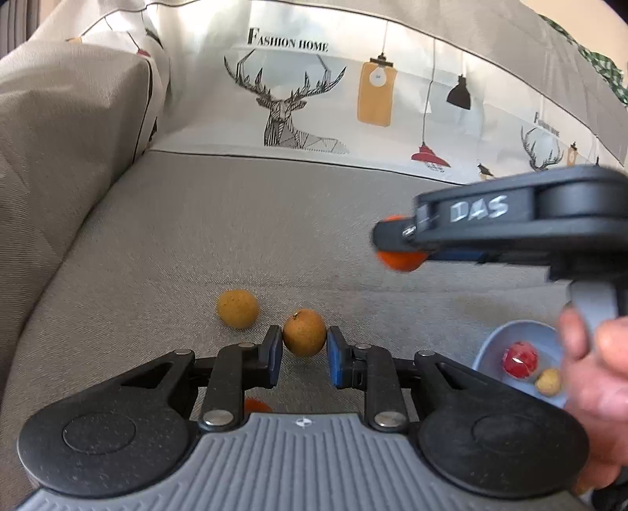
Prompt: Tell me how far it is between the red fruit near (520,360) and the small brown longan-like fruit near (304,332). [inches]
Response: 6.8 inches

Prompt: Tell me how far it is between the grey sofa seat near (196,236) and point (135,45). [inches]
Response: 10.7 inches

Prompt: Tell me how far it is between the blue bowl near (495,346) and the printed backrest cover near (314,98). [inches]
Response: 16.4 inches

